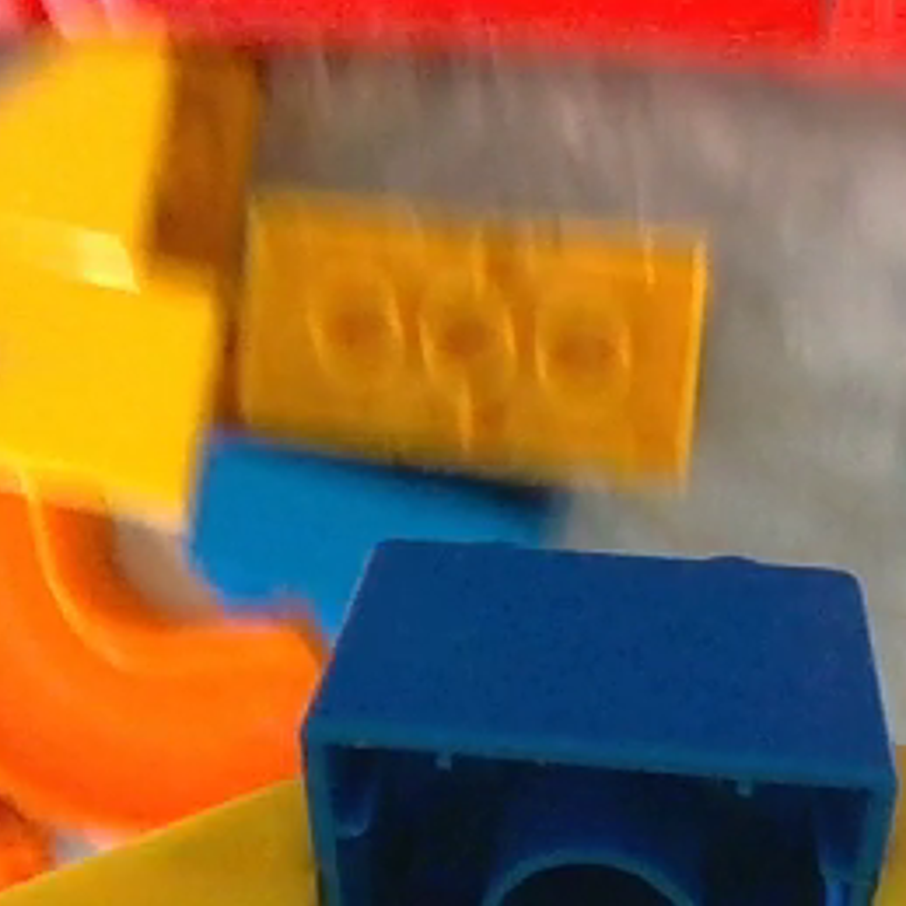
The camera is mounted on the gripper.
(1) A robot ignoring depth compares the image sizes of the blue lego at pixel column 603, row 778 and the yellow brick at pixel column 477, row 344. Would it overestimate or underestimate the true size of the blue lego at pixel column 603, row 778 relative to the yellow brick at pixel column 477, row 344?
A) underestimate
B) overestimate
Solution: B) overestimate
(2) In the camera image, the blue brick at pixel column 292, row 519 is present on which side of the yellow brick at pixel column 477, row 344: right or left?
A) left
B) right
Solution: A) left
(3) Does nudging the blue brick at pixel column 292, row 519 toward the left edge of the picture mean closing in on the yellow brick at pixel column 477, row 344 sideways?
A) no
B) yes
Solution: A) no
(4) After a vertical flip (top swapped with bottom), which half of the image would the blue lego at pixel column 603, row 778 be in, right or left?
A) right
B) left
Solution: A) right
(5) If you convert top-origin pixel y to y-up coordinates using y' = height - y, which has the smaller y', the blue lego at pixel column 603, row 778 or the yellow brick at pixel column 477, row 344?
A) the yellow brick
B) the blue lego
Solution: B) the blue lego
